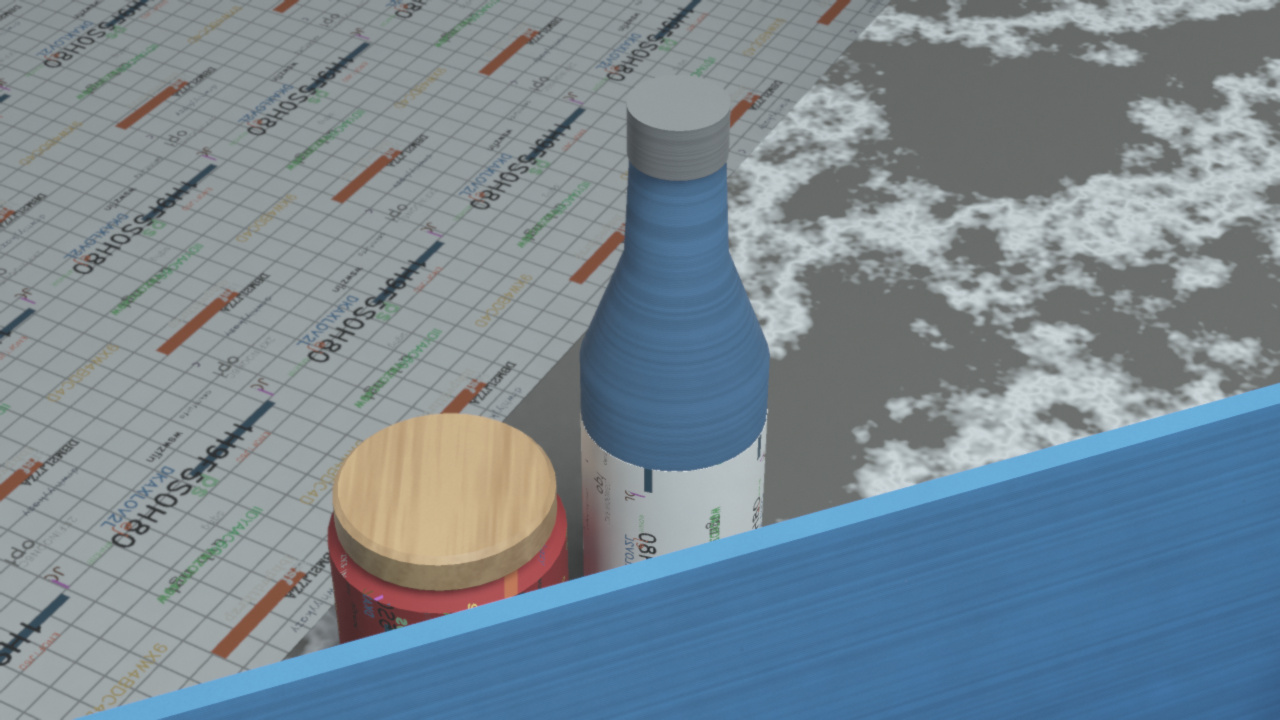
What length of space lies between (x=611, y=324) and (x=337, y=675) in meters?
0.215

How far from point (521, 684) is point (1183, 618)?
192mm

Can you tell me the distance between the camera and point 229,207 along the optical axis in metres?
2.413

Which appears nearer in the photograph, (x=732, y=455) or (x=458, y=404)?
(x=732, y=455)

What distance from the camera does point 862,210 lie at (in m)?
0.983

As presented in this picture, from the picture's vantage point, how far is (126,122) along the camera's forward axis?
254.7 cm

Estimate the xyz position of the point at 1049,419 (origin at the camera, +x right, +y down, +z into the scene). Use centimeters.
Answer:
(16.4, 2.4, 87.0)

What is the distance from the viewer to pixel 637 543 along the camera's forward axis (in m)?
0.697

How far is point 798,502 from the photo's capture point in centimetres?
83.2

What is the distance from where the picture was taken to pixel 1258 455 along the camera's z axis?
21.55 inches

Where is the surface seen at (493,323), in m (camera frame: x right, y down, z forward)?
(-0.152, -0.038, 2.252)

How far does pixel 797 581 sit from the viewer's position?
1.670 ft

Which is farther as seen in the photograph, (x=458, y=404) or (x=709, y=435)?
(x=458, y=404)

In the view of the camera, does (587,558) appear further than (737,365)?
Yes

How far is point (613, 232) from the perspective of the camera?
237.7 centimetres

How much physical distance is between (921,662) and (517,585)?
0.181 meters

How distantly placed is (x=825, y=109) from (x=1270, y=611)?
1.645ft
